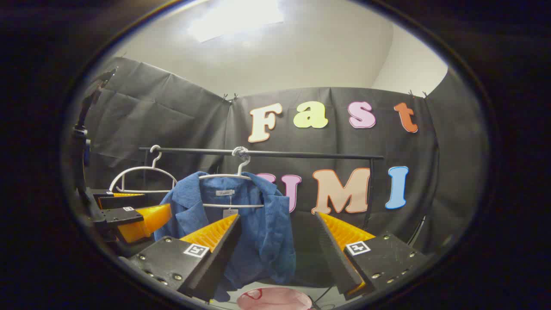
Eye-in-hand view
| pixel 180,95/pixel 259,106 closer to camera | pixel 180,95 |
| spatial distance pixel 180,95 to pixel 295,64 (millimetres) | 1500 |
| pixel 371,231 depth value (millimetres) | 585 |
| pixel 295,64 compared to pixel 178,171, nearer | pixel 178,171 |
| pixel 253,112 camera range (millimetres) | 1064 |
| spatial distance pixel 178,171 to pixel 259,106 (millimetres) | 832 |
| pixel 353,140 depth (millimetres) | 774 |
